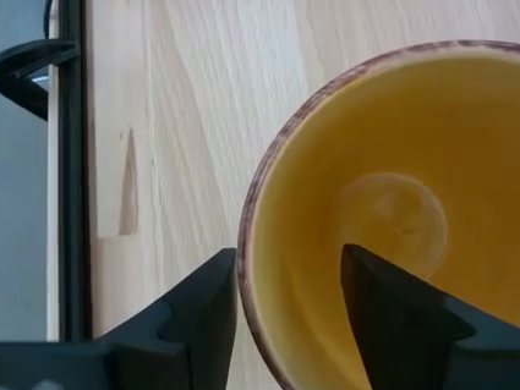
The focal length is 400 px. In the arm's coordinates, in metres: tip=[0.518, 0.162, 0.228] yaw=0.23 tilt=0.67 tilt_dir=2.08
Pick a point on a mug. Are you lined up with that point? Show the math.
Mug: at (452, 161)
Where the gripper would land if lowered straight down: (287, 263)
Error right in the picture: about 0.048 m
Error up in the picture: about 0.029 m
Picture right, in the arm's axes = (cos(yaw), sin(yaw)) = (cos(0.23), sin(0.23)) = (0.974, 0.228)
Picture up, in the arm's axes = (-sin(yaw), cos(yaw)) = (-0.228, 0.974)
Move = error right * picture right + error up * picture up = 0.048 * (0.974, 0.228) + 0.029 * (-0.228, 0.974) = (0.040, 0.039) m
Target = tip + move = (0.518, 0.162) + (0.040, 0.039) = (0.558, 0.201) m
Length of the move = sqrt(0.040^2 + 0.039^2) = 0.056 m
Lined up (within 0.02 m)? 0.056 >= 0.02, so no
